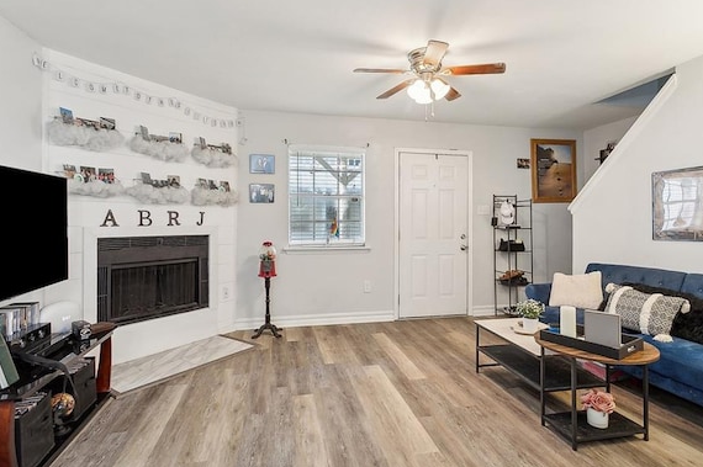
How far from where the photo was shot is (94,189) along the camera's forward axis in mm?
3216

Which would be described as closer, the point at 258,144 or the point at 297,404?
the point at 297,404

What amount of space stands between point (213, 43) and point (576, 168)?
16.3 ft

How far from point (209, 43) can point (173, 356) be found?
2733 mm

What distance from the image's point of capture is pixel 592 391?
2.22 m

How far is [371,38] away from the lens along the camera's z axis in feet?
8.63

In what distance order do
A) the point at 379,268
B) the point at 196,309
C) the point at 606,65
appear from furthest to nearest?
1. the point at 379,268
2. the point at 196,309
3. the point at 606,65

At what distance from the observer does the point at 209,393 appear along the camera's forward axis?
288 centimetres

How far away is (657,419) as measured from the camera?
2.38 m

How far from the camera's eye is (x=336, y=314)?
186 inches

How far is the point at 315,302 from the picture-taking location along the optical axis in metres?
4.68

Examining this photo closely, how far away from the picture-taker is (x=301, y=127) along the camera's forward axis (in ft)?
15.0

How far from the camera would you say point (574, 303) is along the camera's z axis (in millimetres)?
3500

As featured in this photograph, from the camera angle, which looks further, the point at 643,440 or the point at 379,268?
the point at 379,268

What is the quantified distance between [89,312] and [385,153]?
346 centimetres

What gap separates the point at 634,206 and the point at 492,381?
2.25 m

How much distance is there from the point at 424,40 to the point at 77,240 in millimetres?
3156

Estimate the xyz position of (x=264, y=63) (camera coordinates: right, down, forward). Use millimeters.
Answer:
(-712, -1402, 3105)

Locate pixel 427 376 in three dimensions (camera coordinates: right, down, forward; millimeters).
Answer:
(624, 1167, 3116)

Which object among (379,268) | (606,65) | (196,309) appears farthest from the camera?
(379,268)

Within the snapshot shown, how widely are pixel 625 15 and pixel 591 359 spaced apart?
213 cm

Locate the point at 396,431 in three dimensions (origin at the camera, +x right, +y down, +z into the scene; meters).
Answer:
(0.28, 1.20, 2.33)

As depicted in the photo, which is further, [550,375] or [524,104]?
[524,104]
